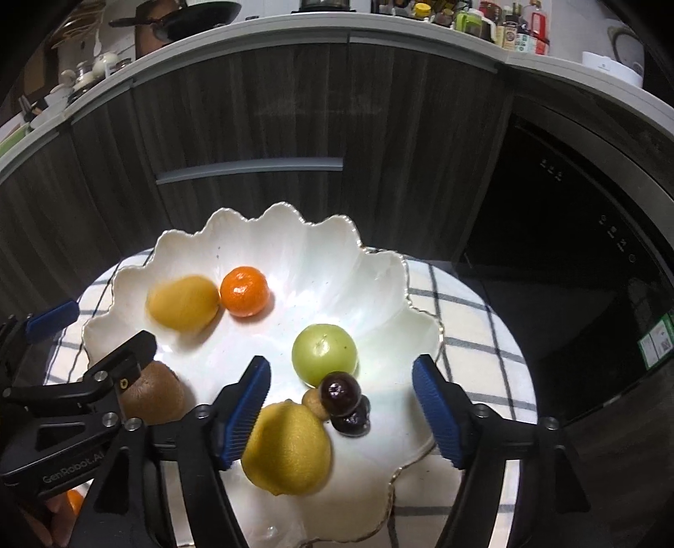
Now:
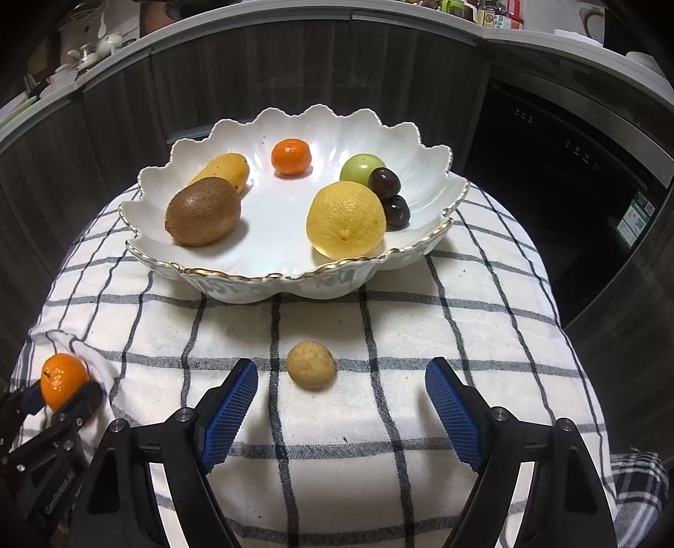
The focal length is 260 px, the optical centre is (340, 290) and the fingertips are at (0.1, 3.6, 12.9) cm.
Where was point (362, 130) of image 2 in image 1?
[333, 245]
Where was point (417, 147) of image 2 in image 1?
[400, 304]
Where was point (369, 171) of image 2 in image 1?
[323, 371]
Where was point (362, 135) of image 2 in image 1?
[333, 255]
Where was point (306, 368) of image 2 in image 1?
out of view
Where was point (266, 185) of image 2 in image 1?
[220, 332]
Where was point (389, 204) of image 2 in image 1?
[342, 420]
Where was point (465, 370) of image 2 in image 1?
out of view
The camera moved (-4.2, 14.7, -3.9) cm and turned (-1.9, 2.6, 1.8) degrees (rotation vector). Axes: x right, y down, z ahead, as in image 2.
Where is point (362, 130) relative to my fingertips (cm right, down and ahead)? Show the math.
Same point in image 1: (333, 245)
Lens distortion: too large to triangulate
Estimated depth: about 26.9 cm
Right of the camera: about 2.6 cm
Down from the camera: about -19.2 cm
Offset = (right, down, depth) - fingertips = (2.6, -19.2, 26.9) - (0.1, 3.6, 12.9) = (2.5, -22.8, 14.0) cm
Between the fingers? no
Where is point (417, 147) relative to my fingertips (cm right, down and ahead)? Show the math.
Same point in image 1: (400, 304)
Lens distortion: too large to triangulate
Estimated depth: about 22.9 cm
Right of the camera: about 7.8 cm
Down from the camera: about -14.6 cm
Offset = (right, down, depth) - fingertips = (7.8, -14.6, 22.9) - (0.1, 3.6, 12.9) = (7.7, -18.2, 10.0) cm
Between the fingers? no
